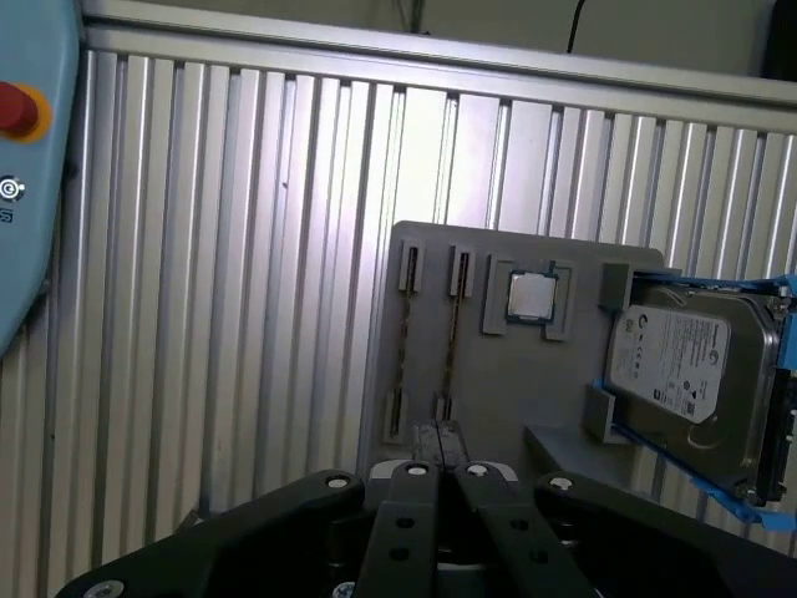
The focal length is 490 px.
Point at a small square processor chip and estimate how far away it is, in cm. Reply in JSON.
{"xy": [531, 295], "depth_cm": 35.1}
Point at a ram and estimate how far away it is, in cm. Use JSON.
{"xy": [455, 334], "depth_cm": 35.9}
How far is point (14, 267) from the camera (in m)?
0.326
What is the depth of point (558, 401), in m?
0.371
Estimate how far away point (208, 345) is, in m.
0.366
